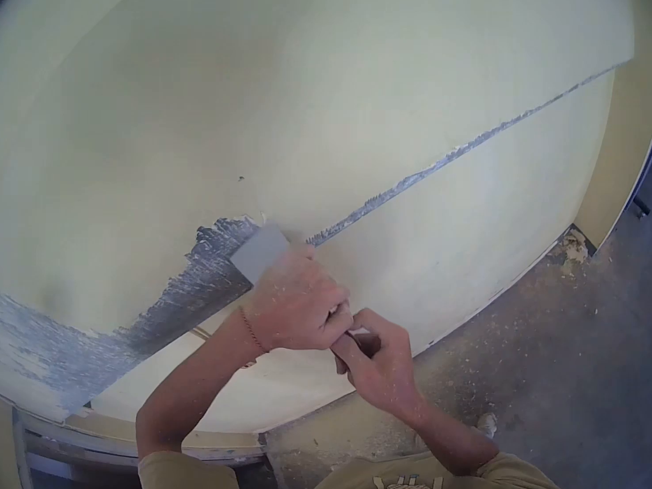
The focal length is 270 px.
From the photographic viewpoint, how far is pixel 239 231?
0.903 feet

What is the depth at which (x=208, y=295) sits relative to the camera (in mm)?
319

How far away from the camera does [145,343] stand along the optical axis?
1.088 feet

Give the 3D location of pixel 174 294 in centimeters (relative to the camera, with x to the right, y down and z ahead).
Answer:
(-18.5, 5.9, 29.2)

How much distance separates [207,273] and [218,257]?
28 millimetres

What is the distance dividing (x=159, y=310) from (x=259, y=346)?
164mm

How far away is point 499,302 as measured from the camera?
1.24 meters

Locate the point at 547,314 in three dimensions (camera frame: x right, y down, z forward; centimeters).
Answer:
(117.2, 36.4, 105.1)

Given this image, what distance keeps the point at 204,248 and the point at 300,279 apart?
0.11m

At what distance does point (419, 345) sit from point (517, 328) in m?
0.58

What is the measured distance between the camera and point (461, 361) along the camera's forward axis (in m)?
1.20

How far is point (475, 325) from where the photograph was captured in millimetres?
1258

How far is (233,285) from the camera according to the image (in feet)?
1.06

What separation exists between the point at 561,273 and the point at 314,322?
1626 millimetres

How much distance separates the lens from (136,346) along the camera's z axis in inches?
12.85

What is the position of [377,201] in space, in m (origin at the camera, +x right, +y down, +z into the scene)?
(0.062, -0.052, 0.323)

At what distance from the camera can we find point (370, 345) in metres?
0.28
